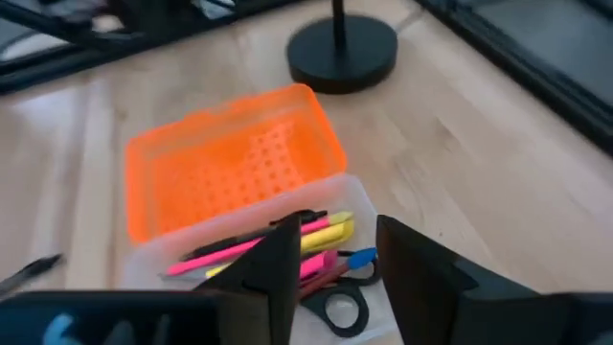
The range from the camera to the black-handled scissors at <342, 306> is 240 millimetres.
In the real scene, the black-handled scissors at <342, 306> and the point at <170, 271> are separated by 150 millimetres, point to point.
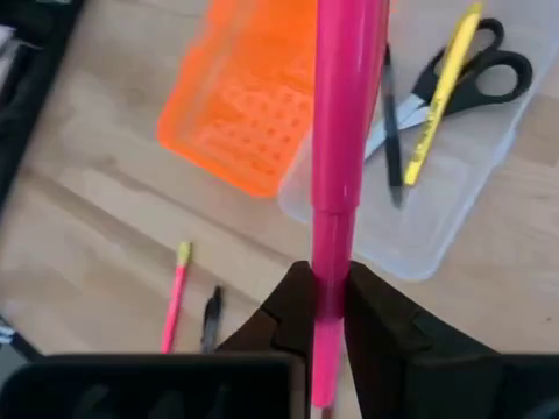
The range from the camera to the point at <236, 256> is 339 millimetres.
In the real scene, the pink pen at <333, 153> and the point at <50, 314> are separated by 465 millimetres, point to point.
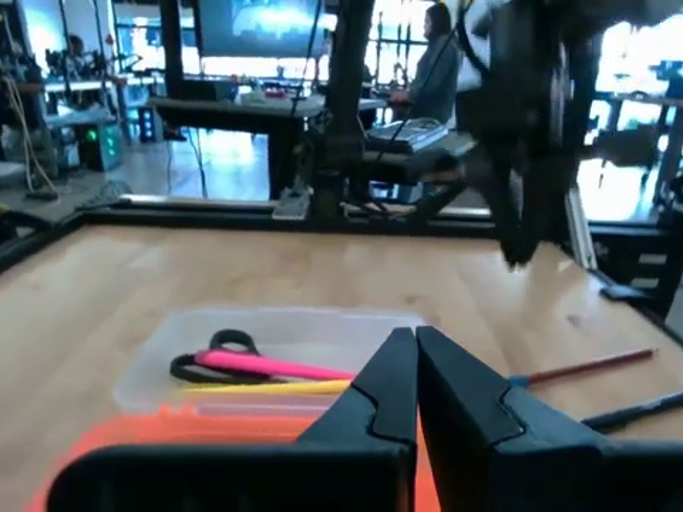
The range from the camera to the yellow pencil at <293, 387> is 334 millimetres.
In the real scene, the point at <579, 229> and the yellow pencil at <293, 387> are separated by 508 millimetres, point to point.
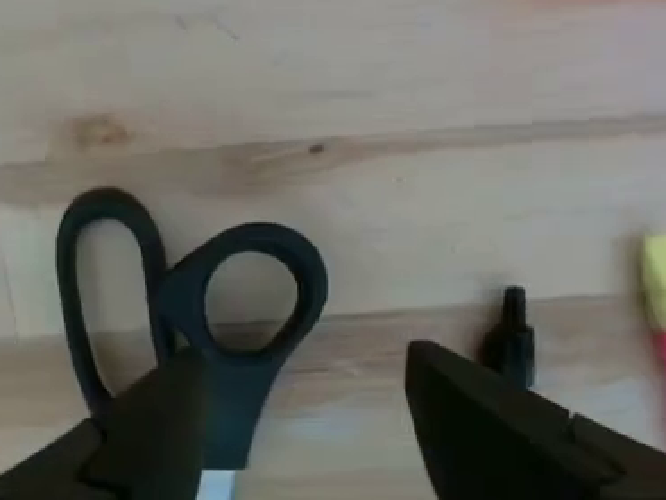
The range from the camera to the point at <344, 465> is 173 millimetres.
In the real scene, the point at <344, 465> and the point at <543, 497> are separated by 113 millimetres, point to point.
